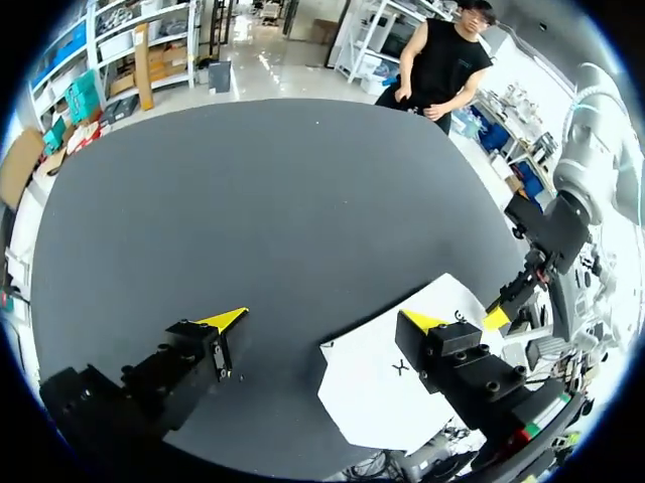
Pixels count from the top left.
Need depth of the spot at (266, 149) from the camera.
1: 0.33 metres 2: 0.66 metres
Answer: 1
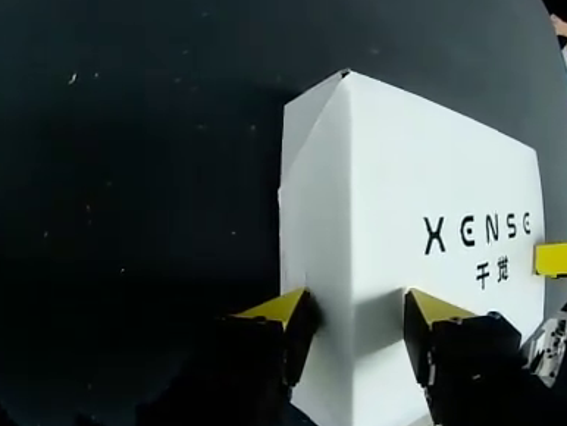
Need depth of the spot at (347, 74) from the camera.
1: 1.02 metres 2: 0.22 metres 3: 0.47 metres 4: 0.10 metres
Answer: 4
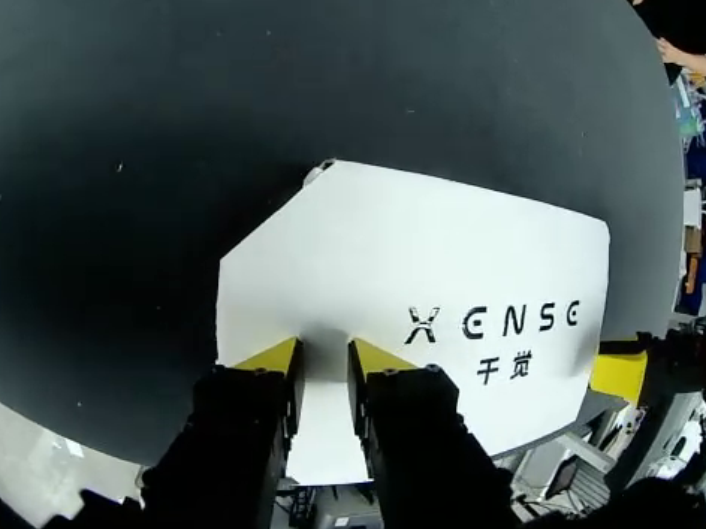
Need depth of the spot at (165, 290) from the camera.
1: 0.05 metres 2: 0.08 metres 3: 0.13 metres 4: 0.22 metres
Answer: 3
